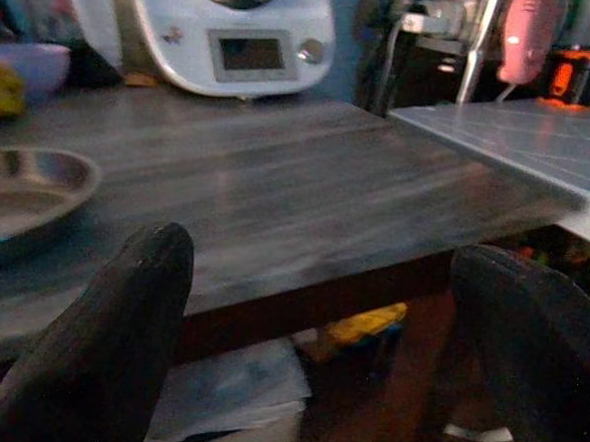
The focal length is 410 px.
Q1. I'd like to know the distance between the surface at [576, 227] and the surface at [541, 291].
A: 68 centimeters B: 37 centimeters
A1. B: 37 centimeters

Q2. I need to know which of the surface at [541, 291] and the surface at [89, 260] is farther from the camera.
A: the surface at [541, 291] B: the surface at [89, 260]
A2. B: the surface at [89, 260]

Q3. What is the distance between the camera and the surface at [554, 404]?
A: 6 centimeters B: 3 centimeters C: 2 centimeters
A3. A: 6 centimeters

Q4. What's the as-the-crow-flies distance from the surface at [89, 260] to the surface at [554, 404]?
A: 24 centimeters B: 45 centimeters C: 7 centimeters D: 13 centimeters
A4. A: 24 centimeters

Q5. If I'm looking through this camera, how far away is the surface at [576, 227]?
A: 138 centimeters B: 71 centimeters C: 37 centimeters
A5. C: 37 centimeters

